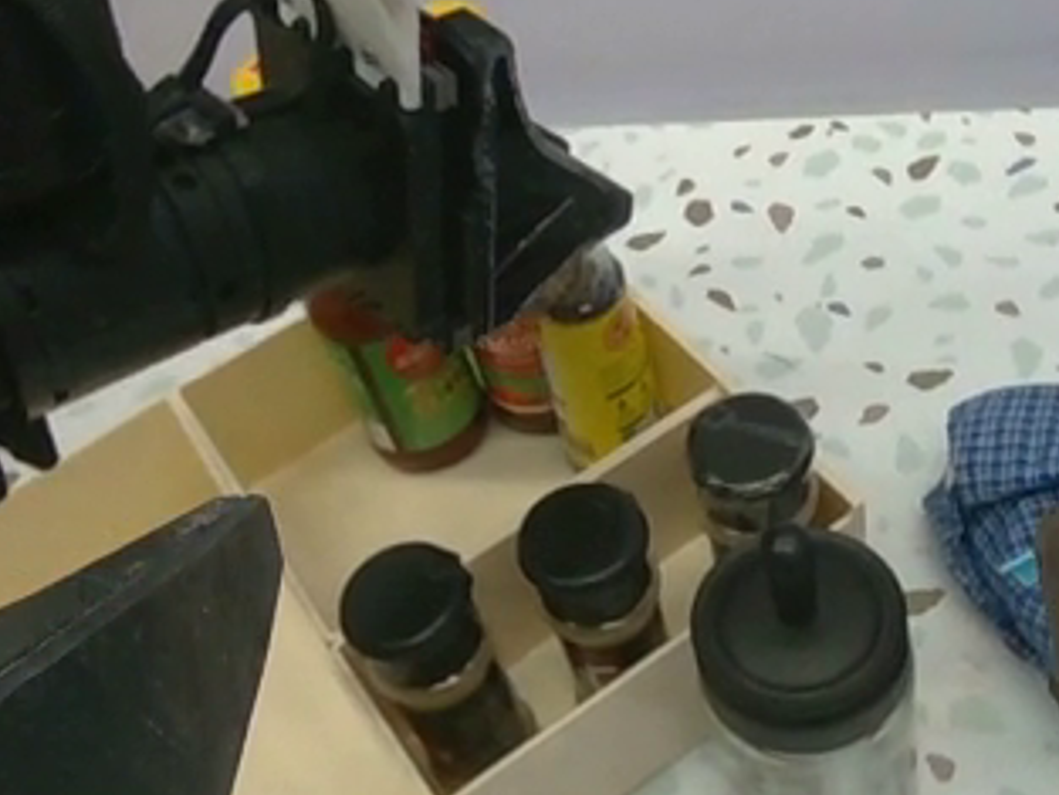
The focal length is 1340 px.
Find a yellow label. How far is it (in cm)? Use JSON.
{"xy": [603, 383], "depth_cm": 49.6}
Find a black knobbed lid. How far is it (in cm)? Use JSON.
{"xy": [806, 657], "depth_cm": 36.7}
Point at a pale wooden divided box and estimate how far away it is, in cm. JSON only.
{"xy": [265, 417], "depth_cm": 56.0}
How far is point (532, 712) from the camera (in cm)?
48.6
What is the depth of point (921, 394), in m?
0.560
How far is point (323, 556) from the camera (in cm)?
55.1
